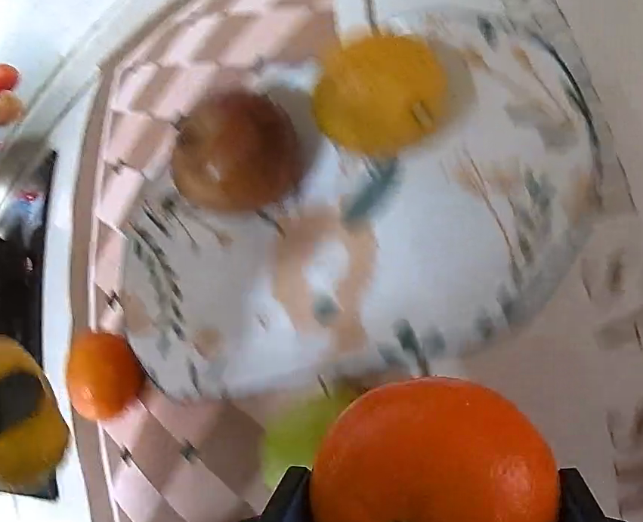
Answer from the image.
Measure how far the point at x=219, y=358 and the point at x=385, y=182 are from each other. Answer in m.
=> 0.126 metres.
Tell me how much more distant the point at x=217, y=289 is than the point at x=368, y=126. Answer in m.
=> 0.086 metres.
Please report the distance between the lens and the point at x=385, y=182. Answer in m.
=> 0.215 metres.
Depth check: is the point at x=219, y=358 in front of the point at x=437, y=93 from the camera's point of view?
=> Nope.
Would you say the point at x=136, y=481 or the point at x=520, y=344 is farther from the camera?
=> The point at x=136, y=481.
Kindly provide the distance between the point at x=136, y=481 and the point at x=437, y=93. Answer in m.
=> 0.319 metres.
